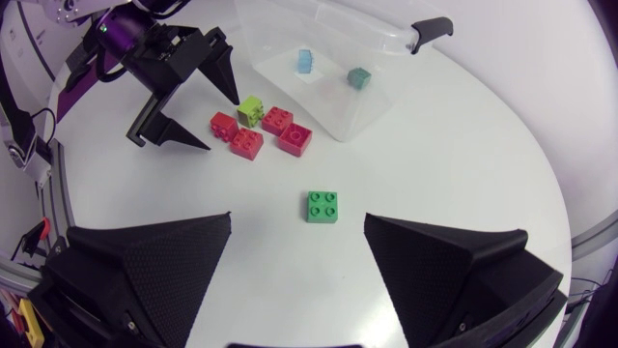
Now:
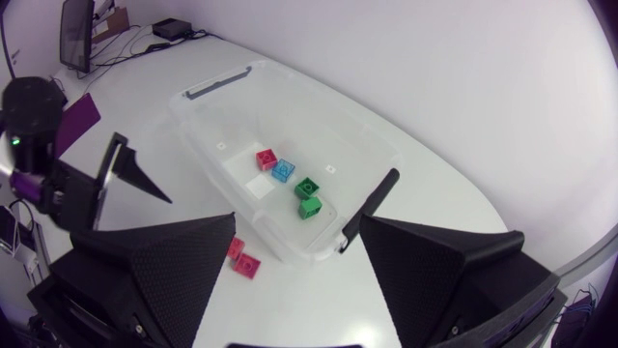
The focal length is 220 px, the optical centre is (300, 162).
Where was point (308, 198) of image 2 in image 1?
[361, 80]
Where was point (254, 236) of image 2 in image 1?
[303, 111]
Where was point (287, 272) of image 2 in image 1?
[340, 151]
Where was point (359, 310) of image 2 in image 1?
[425, 207]
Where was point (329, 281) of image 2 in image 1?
[389, 167]
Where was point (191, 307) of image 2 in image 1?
on the gripper
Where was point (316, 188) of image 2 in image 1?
[368, 74]
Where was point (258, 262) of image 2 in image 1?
[308, 131]
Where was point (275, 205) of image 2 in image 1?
[326, 90]
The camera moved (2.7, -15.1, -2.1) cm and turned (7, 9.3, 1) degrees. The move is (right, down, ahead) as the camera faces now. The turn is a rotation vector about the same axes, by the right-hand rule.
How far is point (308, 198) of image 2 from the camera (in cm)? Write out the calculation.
In image 1: (361, 80)
Lens distortion: too large to triangulate
Depth by eye ≈ 37.5 cm
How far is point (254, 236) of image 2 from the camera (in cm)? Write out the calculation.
In image 1: (303, 111)
Lens distortion: small
Corrected for the turn = (303, 111) rotated by (-7, -9.3, -1) degrees = (267, 139)
Parallax in y = 139 - 236 = -97 px
Pixels from centre = 139 - 162 = -23 px
Depth = (focal length * move down - pixels from centre * move ahead) / parallax = (220 * (-15.1) - (-23) * (-2.1)) / (-97) = (-3322 - 48.3) / (-97) = -3370.3 / (-97) = 34.7 cm
